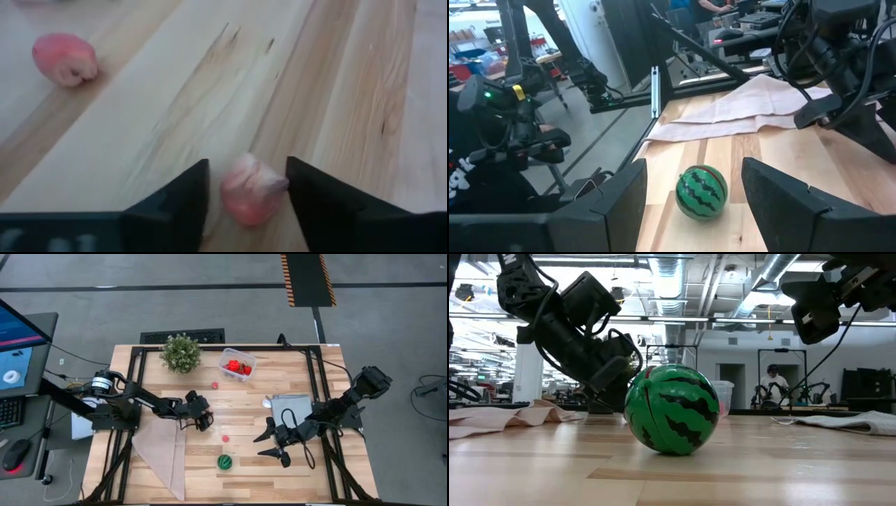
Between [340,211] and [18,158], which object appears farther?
[18,158]

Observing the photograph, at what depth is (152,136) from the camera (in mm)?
128

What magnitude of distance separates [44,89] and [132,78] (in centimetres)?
5.5

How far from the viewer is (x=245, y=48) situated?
0.161 meters

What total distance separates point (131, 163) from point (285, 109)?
0.094 meters

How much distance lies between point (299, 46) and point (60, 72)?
0.154 m

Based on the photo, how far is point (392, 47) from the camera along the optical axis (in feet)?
0.536

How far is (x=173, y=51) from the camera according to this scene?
0.519 feet

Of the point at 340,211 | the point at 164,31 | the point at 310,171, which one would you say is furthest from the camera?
the point at 164,31

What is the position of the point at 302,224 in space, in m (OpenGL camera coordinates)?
(0.030, -0.037, -0.088)

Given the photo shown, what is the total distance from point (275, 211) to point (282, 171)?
0.021 metres

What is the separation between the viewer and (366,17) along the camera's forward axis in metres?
0.178

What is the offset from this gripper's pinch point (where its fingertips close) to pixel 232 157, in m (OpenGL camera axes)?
(-0.007, 0.003, -0.014)

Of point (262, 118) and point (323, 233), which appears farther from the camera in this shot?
point (262, 118)

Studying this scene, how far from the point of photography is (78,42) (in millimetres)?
131

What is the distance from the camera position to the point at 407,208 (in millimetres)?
113

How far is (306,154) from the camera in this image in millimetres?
125

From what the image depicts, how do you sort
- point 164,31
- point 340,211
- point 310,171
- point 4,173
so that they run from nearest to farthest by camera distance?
point 340,211 → point 310,171 → point 4,173 → point 164,31

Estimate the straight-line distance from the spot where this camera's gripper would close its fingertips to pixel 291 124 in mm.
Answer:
43

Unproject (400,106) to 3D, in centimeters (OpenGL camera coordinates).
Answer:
(10.9, 1.4, -14.0)

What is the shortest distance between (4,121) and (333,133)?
192 mm

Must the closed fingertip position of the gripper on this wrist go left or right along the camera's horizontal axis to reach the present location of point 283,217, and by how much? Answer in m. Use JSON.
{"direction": "right", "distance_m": 0.018}

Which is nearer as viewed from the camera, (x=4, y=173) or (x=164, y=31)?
(x=4, y=173)

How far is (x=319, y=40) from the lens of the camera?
166 mm

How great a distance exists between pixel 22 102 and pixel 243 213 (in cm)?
14.8

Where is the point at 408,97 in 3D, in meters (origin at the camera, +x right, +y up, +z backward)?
(0.117, 0.020, -0.143)

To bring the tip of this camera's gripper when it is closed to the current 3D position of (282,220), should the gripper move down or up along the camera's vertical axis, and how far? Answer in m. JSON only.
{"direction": "down", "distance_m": 0.025}
